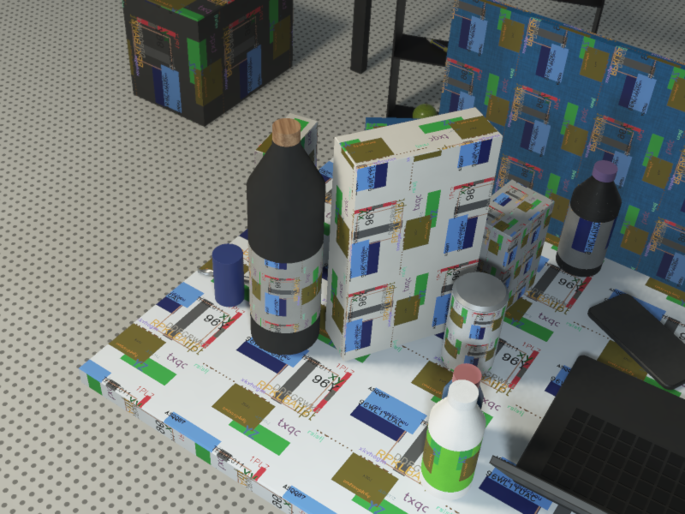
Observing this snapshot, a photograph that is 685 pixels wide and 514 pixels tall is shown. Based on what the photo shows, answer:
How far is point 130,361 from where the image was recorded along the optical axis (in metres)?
1.137

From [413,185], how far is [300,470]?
0.338 m

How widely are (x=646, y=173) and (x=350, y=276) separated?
773 millimetres

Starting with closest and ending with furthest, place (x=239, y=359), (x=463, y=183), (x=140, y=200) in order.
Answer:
1. (x=463, y=183)
2. (x=239, y=359)
3. (x=140, y=200)

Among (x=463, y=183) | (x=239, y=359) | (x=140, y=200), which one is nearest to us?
(x=463, y=183)

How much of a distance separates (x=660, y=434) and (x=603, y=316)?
194 millimetres

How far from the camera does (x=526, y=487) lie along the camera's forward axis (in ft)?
3.361

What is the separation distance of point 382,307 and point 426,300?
0.062 metres

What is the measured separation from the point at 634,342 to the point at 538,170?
609 mm

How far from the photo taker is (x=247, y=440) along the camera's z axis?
1057mm

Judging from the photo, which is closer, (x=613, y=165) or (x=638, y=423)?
(x=638, y=423)

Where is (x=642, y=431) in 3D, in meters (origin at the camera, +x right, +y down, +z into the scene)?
(0.348, 0.202, 1.078)

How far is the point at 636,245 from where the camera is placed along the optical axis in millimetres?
1700

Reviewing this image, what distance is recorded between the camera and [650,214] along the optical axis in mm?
1647

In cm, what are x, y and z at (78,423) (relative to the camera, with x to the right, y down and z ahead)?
(-60.5, 38.1, 213.0)

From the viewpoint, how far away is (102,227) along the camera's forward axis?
2.637 metres

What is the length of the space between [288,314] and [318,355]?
0.081 metres

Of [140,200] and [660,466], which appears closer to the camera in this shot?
[660,466]

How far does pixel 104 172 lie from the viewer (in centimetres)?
282.3

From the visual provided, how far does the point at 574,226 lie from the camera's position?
4.075 feet

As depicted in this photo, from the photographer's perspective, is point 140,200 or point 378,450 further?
point 140,200

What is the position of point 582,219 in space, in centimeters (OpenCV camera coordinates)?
(31.7, -4.9, 122.7)

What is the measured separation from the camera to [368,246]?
103.4 cm
